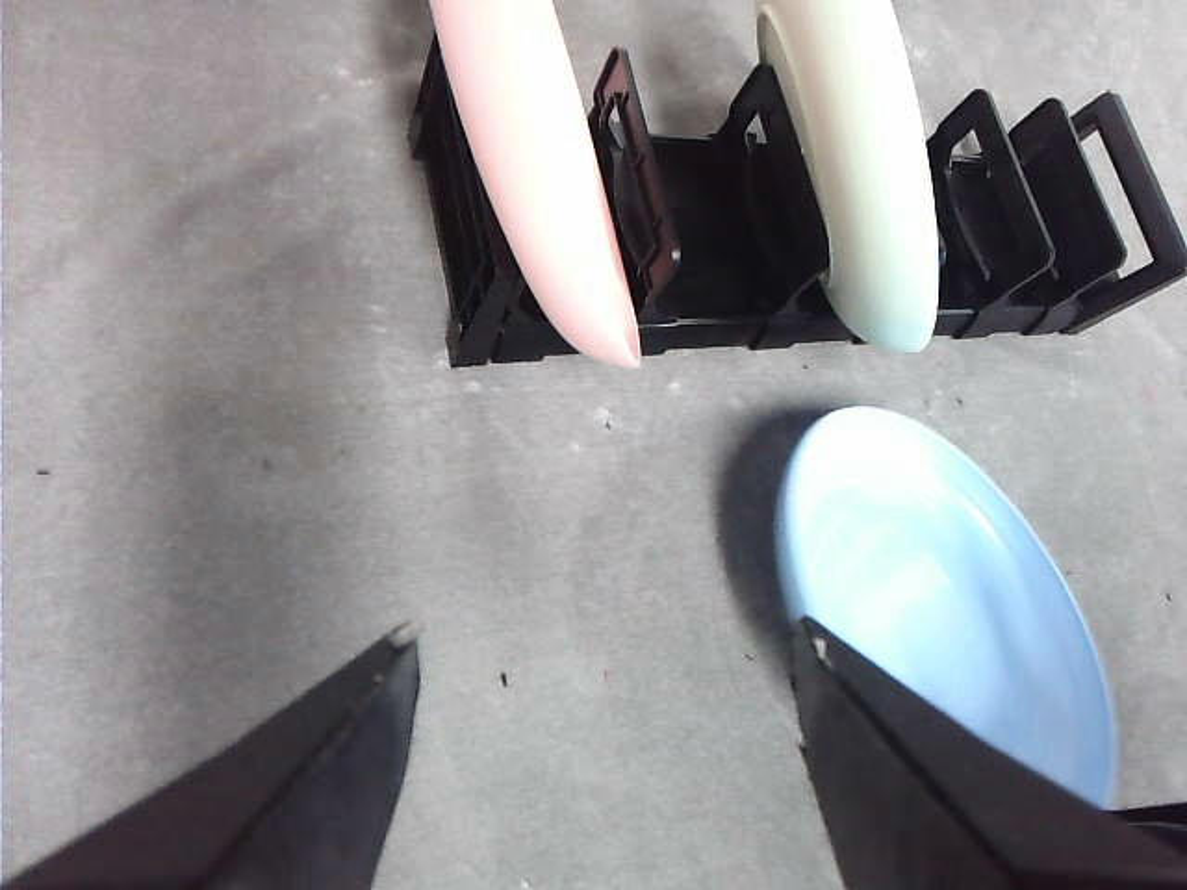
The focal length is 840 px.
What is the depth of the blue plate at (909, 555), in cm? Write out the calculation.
Physical size ~ 19.0 cm
Opposite edges: (787, 477), (1104, 679)
Apparent size = sqrt((1104 - 787)**2 + (679 - 477)**2) = 376 px
Distance = focal length * physical size / apparent size = 840 * 19.0 / 376 = 42.4 cm
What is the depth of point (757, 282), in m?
0.42
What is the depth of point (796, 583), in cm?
37.8
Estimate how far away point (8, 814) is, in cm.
26.3
